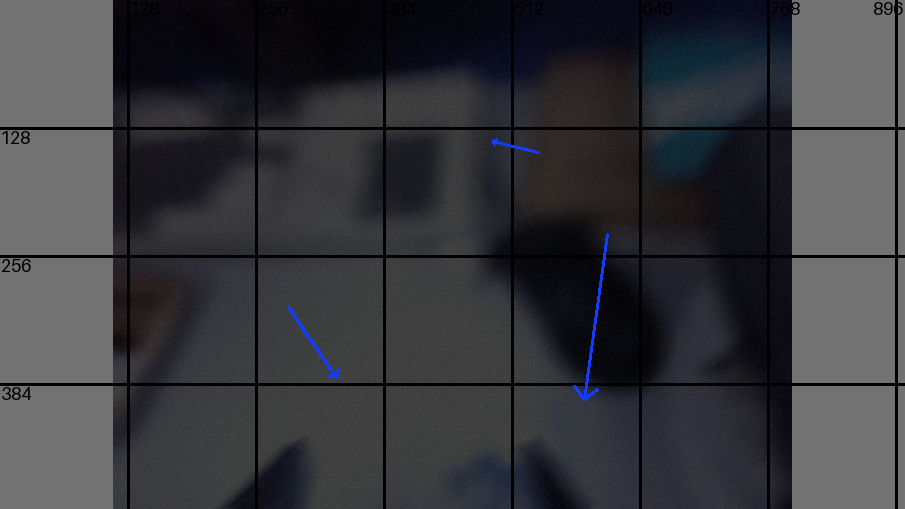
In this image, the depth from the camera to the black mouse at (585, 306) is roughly 0.27 m.
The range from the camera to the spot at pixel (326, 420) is 0.29 m.
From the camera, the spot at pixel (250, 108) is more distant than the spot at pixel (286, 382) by 0.09 m.
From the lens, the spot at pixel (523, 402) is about 0.28 m away.
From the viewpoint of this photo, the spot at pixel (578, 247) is 0.29 m away.
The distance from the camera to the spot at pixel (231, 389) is 0.31 m.
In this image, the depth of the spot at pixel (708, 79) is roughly 0.31 m.
